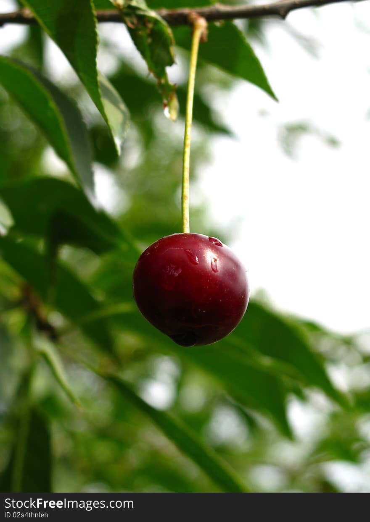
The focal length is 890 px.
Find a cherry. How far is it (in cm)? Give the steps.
Position in the image: (191, 289)
Endpoints: (142, 254), (239, 321)
Apparent size = sqrt((239 - 142)^2 + (321 - 254)^2) = 118 px
Real size: about 1.9 cm
Distance from the camera = focal length * real size / apparent size = 890 * 1.9 / 118 = 14.3 cm
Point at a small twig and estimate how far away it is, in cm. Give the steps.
Position in the image: (189, 113)
Endpoints: (183, 232), (197, 15)
Apparent size = sqrt((197 - 183)^2 + (232 - 15)^2) = 217 px
Real size: about 3.9 cm
Distance from the camera = focal length * real size / apparent size = 890 * 3.9 / 217 = 16.0 cm
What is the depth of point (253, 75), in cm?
18.0
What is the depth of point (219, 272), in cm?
14.4
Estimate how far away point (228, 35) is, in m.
0.182
